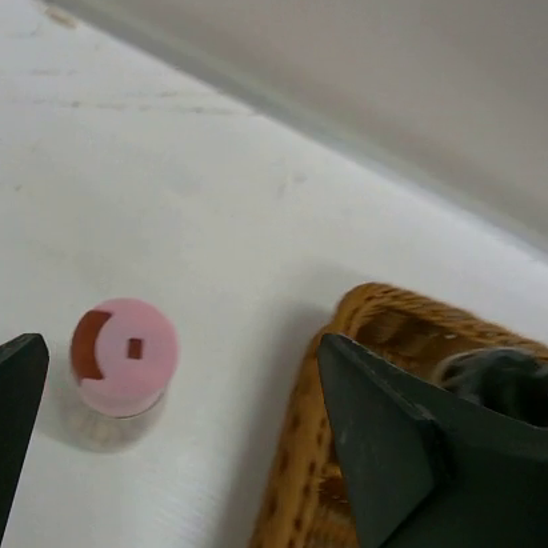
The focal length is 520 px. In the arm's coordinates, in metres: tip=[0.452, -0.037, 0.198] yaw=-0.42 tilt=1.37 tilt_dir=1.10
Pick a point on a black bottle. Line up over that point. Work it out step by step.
Black bottle: pixel (546, 395)
Going straight down, the gripper lands at: (112, 454)
Offset right in the image ≈ 0.165 m
Offset up in the image ≈ 0.005 m
Image right, in the arm's axes = (cos(yaw), sin(yaw)) = (cos(-0.42), sin(-0.42)) = (0.913, -0.408)
Image up, in the arm's axes = (-sin(yaw), cos(yaw)) = (0.408, 0.913)
Move = offset right × image right + offset up × image up = 0.165 × (0.913, -0.408) + 0.005 × (0.408, 0.913) = (0.153, -0.063) m
Goal = tip + move = (0.452, -0.037) + (0.153, -0.063) = (0.605, -0.100) m
Distance to move = √(0.153² + (-0.063)²) = 0.165 m
Lined up to begin with (within 0.02 m)? 0.165 ≥ 0.02, so no
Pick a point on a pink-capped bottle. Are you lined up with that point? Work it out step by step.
Pink-capped bottle: pixel (124, 351)
Going straight down, the gripper lands at: (112, 454)
Offset right in the image ≈ -0.008 m (measured in the arm's xy plane; from this camera angle, the point appears right of the landing spot)
Offset up in the image ≈ 0.025 m
Image right, in the arm's axes = (cos(yaw), sin(yaw)) = (cos(-0.42), sin(-0.42)) = (0.913, -0.408)
Image up, in the arm's axes = (-sin(yaw), cos(yaw)) = (0.408, 0.913)
Move = offset right × image right + offset up × image up = -0.008 × (0.913, -0.408) + 0.025 × (0.408, 0.913) = (0.003, 0.026) m
Goal = tip + move = (0.452, -0.037) + (0.003, 0.026) = (0.455, -0.011) m
Distance to move = √(0.003² + 0.026²) = 0.026 m
Lined up (within 0.02 m)? 0.026 ≥ 0.02, so no
